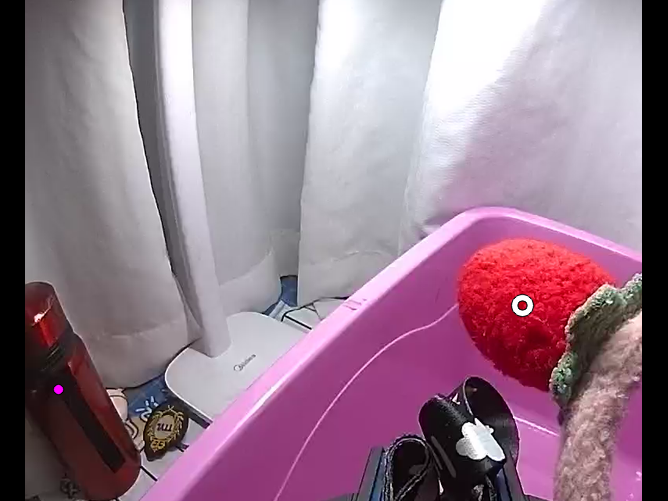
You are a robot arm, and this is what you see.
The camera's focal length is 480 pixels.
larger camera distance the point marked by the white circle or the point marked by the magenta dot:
The point marked by the magenta dot
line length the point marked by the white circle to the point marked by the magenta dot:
30.0cm
